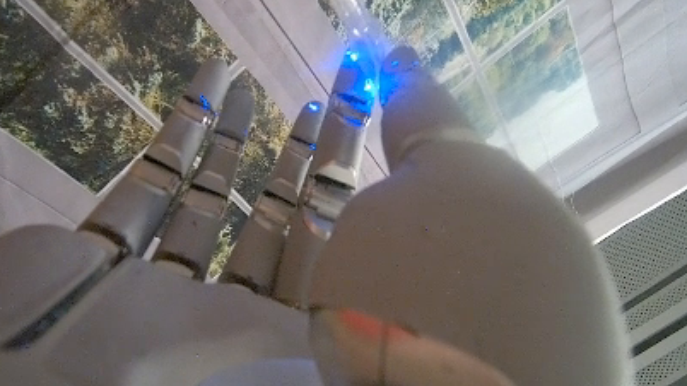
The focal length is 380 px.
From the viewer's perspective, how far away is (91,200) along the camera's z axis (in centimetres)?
42.3

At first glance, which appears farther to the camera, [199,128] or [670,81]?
[670,81]

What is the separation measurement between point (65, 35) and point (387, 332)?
42.2cm

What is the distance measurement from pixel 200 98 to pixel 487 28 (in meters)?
0.428

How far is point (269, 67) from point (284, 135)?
8.0 centimetres

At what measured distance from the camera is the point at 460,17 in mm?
456

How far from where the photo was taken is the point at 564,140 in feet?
1.964

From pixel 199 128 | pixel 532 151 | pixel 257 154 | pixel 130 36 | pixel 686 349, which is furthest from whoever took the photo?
pixel 686 349

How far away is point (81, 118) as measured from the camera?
0.373 meters

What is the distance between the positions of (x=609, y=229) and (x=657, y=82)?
216mm

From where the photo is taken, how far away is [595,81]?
55.8cm

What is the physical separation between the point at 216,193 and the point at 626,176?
713mm

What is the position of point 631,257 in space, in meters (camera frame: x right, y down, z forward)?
(0.837, 0.175, 1.269)

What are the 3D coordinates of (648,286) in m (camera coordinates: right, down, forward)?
(0.842, 0.242, 1.212)

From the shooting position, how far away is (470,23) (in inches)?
18.21

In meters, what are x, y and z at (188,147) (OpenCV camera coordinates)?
(-0.052, -0.014, 0.122)

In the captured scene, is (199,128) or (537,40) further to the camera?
(537,40)

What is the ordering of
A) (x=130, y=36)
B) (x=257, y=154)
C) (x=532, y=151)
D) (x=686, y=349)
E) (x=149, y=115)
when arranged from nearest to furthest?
(x=130, y=36) → (x=149, y=115) → (x=257, y=154) → (x=532, y=151) → (x=686, y=349)

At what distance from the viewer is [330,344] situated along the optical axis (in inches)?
2.11

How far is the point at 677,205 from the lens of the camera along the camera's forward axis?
4.263 ft

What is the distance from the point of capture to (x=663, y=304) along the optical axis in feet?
3.838

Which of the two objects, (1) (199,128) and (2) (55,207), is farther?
(2) (55,207)

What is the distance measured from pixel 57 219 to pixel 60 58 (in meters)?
0.186
